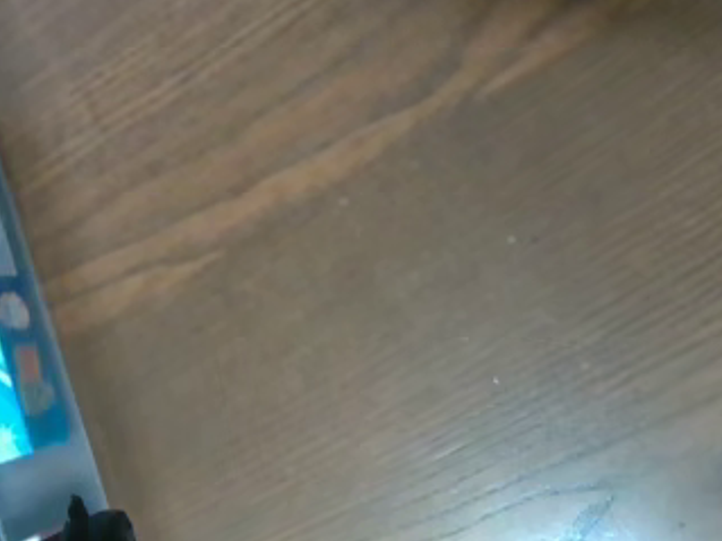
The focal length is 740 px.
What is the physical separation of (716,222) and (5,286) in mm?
331

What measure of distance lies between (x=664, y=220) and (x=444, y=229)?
0.317 ft

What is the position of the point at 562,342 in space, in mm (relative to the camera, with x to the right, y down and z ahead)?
(89, 32, 312)

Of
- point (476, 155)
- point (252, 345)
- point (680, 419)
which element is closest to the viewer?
point (680, 419)

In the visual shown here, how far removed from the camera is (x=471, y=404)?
1.068ft

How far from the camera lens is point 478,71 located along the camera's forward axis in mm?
327

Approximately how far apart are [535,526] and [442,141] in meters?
0.18

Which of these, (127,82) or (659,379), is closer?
(659,379)

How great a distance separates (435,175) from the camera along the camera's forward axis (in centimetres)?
33.3

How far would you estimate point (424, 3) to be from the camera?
0.34 m

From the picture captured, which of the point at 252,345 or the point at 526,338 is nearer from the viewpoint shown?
the point at 526,338

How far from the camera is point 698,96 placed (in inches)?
11.54

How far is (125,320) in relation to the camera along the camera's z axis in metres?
0.39

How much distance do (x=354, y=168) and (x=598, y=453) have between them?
0.556 ft

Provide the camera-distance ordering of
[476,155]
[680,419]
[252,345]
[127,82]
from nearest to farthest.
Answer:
[680,419] < [476,155] < [252,345] < [127,82]

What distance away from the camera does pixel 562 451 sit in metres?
0.31

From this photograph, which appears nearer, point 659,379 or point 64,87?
point 659,379

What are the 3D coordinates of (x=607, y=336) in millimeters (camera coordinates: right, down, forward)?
(107, 28, 305)

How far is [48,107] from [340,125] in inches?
6.10

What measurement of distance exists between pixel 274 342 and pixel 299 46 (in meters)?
0.14

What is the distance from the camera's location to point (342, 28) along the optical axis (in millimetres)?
349

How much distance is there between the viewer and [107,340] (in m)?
0.39

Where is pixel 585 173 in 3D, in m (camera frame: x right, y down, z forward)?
(0.097, -0.043, 0.309)
